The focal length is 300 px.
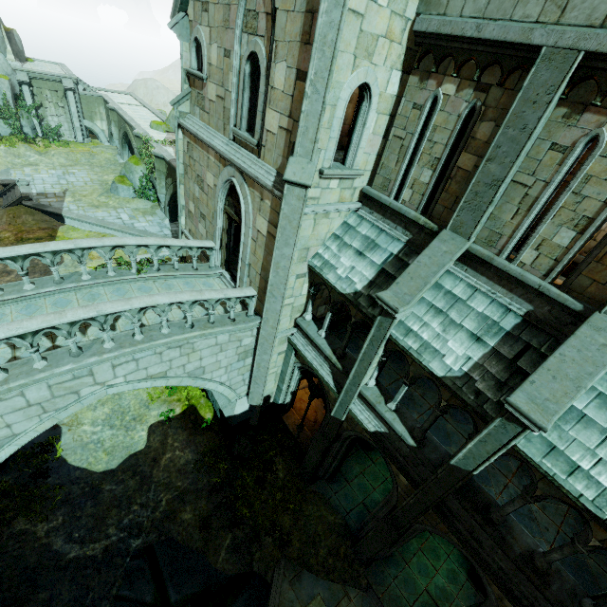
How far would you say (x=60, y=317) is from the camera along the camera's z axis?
21.1ft

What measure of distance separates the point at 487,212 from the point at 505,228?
0.52 meters

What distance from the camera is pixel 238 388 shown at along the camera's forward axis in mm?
12109

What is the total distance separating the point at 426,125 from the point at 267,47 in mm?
4250

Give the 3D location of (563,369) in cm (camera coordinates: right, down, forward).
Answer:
(456, 115, 531)

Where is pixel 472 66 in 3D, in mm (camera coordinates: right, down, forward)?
(3449, -4821, 6184)

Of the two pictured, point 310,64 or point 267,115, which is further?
point 267,115

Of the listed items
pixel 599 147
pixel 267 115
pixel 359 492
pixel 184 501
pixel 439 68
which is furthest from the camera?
pixel 359 492

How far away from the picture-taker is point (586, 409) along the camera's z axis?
17.9ft

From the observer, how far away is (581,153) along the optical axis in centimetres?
535

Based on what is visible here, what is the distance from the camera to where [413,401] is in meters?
10.3

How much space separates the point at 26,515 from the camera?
31.3 ft

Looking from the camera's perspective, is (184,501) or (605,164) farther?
(184,501)

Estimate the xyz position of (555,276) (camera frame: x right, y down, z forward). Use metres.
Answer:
(4.92, -0.53, 5.93)

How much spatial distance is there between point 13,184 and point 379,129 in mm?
29490

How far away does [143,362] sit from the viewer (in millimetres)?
8352

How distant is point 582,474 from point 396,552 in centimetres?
881

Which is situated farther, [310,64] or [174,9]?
[174,9]

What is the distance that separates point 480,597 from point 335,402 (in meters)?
8.70

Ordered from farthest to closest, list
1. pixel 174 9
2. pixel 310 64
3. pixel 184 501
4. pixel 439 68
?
pixel 184 501
pixel 174 9
pixel 439 68
pixel 310 64

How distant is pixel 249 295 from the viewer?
9.34 meters

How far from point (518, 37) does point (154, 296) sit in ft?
29.8

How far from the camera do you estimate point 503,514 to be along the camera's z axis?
672cm
